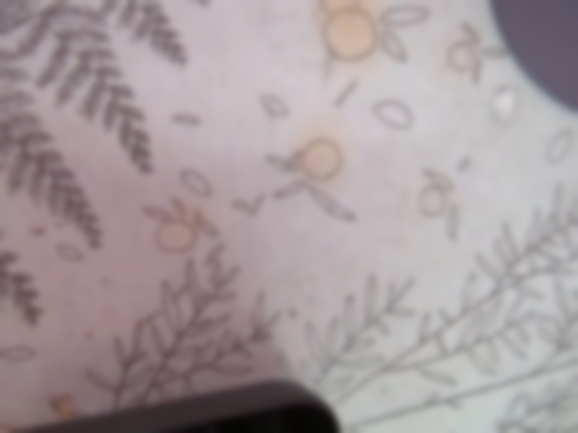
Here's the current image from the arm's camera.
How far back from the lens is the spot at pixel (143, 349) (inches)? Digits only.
3.6
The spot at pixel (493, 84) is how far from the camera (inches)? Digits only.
4.5
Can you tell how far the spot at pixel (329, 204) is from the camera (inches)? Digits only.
4.0
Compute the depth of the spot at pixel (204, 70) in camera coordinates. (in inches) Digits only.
3.6
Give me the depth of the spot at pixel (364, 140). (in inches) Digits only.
4.1
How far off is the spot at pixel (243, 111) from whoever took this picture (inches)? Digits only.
3.7
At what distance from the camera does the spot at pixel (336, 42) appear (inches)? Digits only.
4.0
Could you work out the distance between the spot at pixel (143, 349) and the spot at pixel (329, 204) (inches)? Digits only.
1.9
